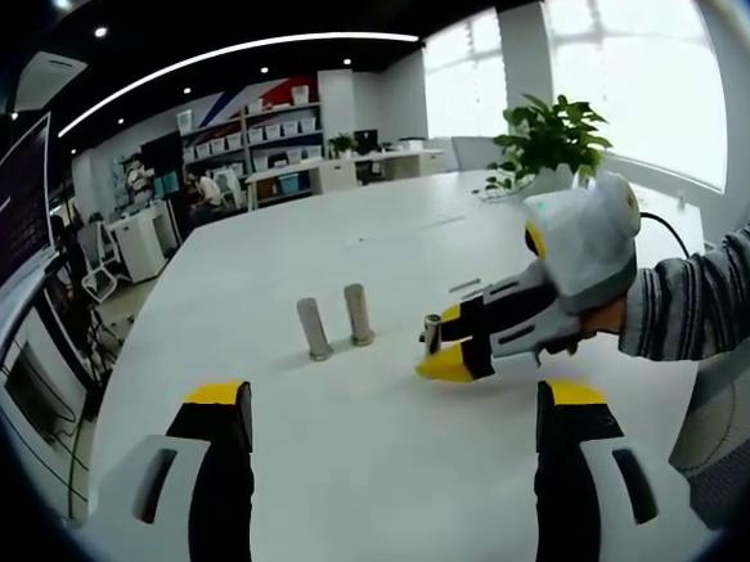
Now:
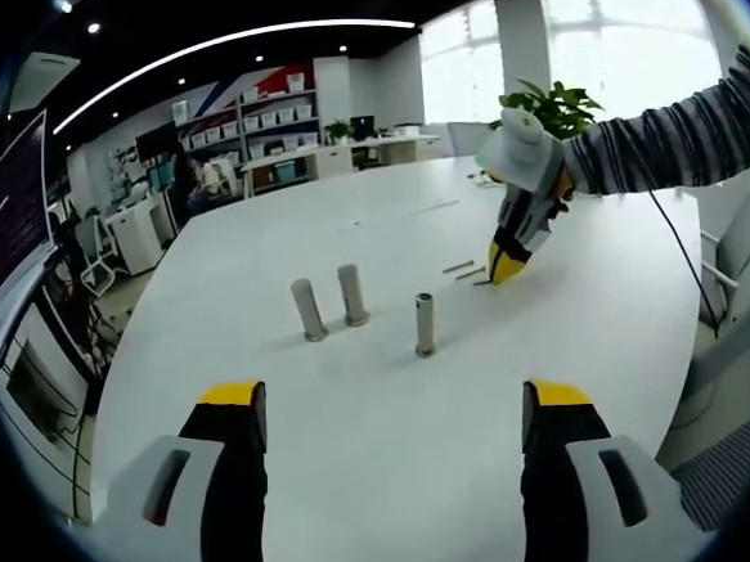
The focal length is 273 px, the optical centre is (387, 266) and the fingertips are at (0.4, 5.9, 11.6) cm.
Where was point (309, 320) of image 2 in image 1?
[314, 340]
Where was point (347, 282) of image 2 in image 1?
[354, 302]
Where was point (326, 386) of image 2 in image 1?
[331, 404]
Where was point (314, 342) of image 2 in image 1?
[319, 361]
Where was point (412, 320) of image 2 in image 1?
[420, 341]
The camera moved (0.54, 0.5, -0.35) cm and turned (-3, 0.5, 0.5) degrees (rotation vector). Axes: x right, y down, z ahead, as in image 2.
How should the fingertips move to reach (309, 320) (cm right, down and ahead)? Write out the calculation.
Match in image 1: (314, 340)
Lens distortion: small
With the camera's turn undone = (314, 340) rotated by (3, -0.5, -0.5) degrees = (313, 326)
Parallax in y = 326 - 320 = 6 px, too small to triangulate
Depth ≈ 25.9 cm
Right of the camera ≈ -7.7 cm
Down from the camera ≈ 5.4 cm
From the fingertips = (right, down, depth) - fingertips = (-7.7, 5.4, 25.9) - (0.4, 5.9, 11.6) = (-8.1, -0.5, 14.3) cm
Between the fingers? no
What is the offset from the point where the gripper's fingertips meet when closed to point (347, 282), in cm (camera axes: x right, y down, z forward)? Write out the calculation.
Match in image 1: (354, 302)
Lens distortion: small
With the camera's turn undone = (354, 302) rotated by (3, -0.5, -0.5) degrees = (352, 288)
Parallax in y = 288 - 282 = 6 px, too small to triangulate
Depth ≈ 26.2 cm
Right of the camera = (x - centre x) * depth / focal length = (347 - 387) * 26.2 / 273 = -3.8 cm
Down from the camera = (y - centre y) * depth / focal length = (282 - 266) * 26.2 / 273 = 1.5 cm
From the fingertips = (right, down, depth) - fingertips = (-3.8, 1.5, 26.2) - (0.4, 5.9, 11.6) = (-4.2, -4.4, 14.6) cm
Between the fingers? no
